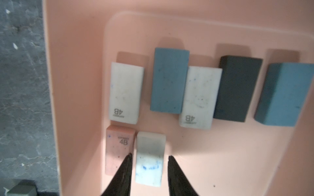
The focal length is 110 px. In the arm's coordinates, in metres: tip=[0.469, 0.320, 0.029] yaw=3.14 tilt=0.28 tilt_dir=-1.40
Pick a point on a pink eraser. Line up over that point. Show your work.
Pink eraser: pixel (119, 149)
Spot straight below the gripper: (152, 159)
Error right in the picture ≈ -0.029 m
Error up in the picture ≈ 0.007 m
Picture right, in the arm's axes = (cos(yaw), sin(yaw)) = (cos(3.14), sin(3.14)) = (-1.000, 0.002)
Picture up, in the arm's axes = (-sin(yaw), cos(yaw)) = (-0.002, -1.000)
Move = error right * picture right + error up * picture up = -0.029 * (-1.000, 0.002) + 0.007 * (-0.002, -1.000) = (0.029, -0.007) m
New position = tip + move = (0.469, 0.320) + (0.029, -0.007) = (0.498, 0.313) m
Distance to move = sqrt(0.029^2 + (-0.007)^2) = 0.030 m
Lined up already (within 0.02 m)? 0.030 >= 0.02, so no
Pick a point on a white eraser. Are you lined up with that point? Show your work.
White eraser: pixel (149, 163)
Spot straight below the gripper: (152, 159)
Error right in the picture ≈ -0.002 m
Error up in the picture ≈ -0.004 m
Picture right, in the arm's axes = (cos(yaw), sin(yaw)) = (cos(3.14), sin(3.14)) = (-1.000, 0.002)
Picture up, in the arm's axes = (-sin(yaw), cos(yaw)) = (-0.002, -1.000)
Move = error right * picture right + error up * picture up = -0.002 * (-1.000, 0.002) + (-0.004) * (-0.002, -1.000) = (0.002, 0.004) m
New position = tip + move = (0.469, 0.320) + (0.002, 0.004) = (0.471, 0.324) m
Distance to move = sqrt(0.002^2 + 0.004^2) = 0.004 m
Lined up (within 0.02 m)? 0.004 < 0.02, so yes
